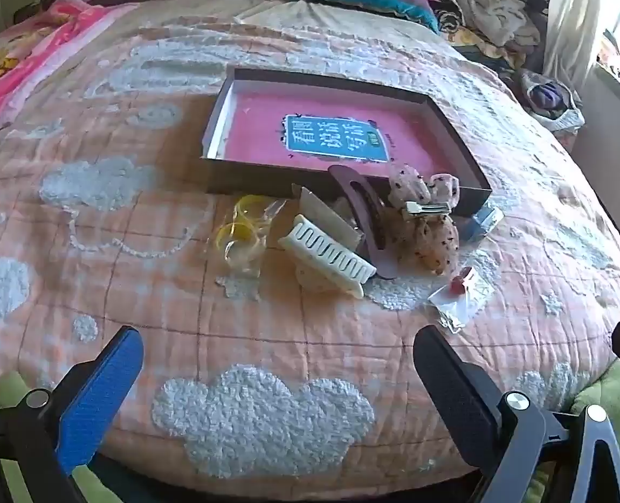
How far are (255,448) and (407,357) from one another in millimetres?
130

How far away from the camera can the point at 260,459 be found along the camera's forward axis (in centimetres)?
19.9

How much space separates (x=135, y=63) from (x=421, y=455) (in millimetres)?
701

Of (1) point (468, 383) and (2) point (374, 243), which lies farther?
(2) point (374, 243)

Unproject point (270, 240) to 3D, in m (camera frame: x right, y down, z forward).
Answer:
(-0.033, -0.009, 0.278)

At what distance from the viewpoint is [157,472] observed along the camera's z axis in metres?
0.189

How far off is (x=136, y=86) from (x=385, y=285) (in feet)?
1.512

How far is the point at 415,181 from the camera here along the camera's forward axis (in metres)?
0.269

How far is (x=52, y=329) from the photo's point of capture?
0.195 metres

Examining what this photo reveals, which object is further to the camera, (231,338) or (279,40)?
(279,40)

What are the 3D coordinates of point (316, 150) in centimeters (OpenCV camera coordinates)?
(0.9, -11.4, 36.4)

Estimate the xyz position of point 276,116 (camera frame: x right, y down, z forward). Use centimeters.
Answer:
(-4.1, -17.2, 39.9)

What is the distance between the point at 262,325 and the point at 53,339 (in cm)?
16.6

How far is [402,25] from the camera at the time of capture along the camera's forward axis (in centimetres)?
96.5

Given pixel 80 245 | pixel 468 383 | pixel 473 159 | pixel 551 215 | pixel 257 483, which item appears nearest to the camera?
pixel 468 383

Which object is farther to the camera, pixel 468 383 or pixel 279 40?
pixel 279 40

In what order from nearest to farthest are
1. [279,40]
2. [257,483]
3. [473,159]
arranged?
[257,483] → [473,159] → [279,40]

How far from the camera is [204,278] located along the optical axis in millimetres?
247

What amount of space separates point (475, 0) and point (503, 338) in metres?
1.889

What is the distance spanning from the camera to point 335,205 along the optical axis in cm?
31.2

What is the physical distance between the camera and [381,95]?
45.1 centimetres

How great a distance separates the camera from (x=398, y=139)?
411 mm

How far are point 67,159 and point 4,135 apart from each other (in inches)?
7.22
